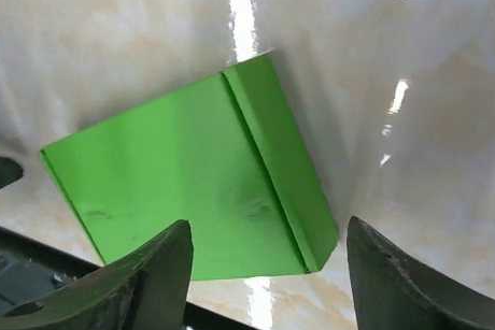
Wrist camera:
Is the bright green die-cut card box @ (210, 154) to your left, gripper-wise?
A. No
B. Yes

B. Yes

how far in front of the tool tip is the bright green die-cut card box, along the approach

24 millimetres.

